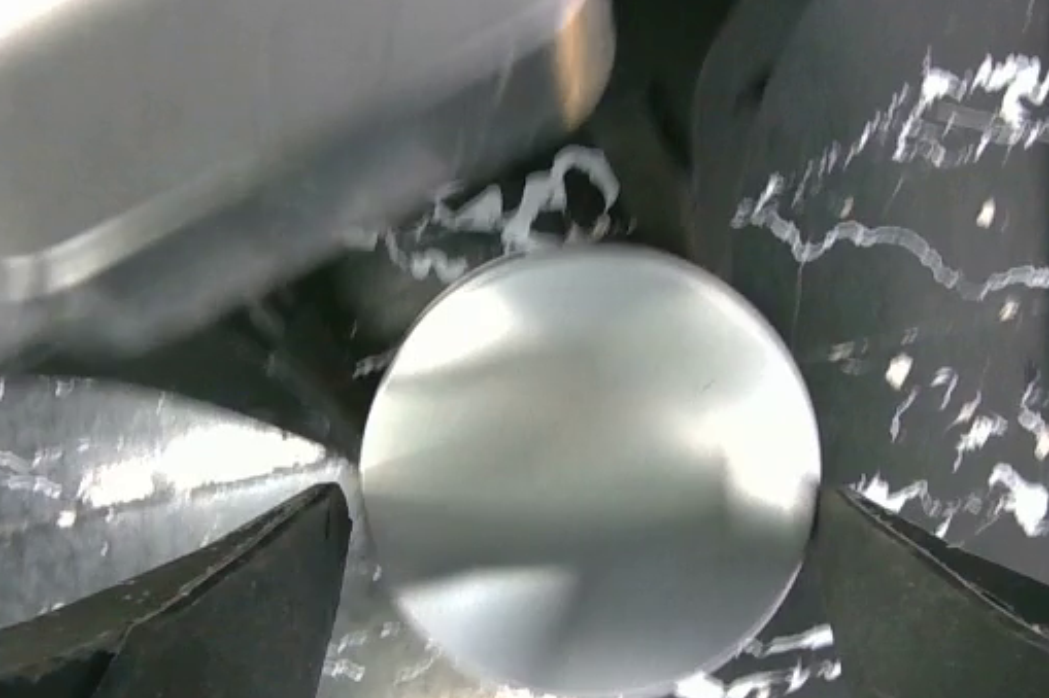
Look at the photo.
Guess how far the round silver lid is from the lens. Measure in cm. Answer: Approx. 14.2 centimeters
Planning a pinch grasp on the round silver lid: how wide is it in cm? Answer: Approx. 8.1 centimeters
